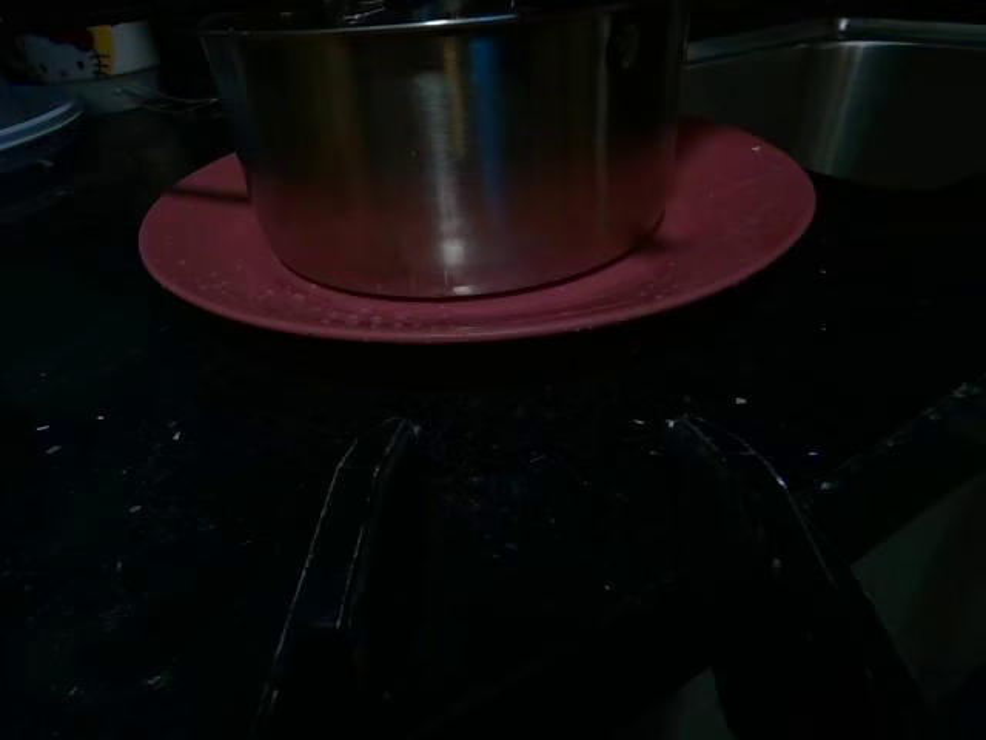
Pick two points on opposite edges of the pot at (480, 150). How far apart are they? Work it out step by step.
Real span ≈ 13.0 cm
Edges: (240, 159), (671, 144)
Span in pixels = √((671 − 240)² + (159 − 144)²) = 431 px
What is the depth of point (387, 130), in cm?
14.8
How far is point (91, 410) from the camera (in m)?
0.165
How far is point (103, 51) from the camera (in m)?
0.469
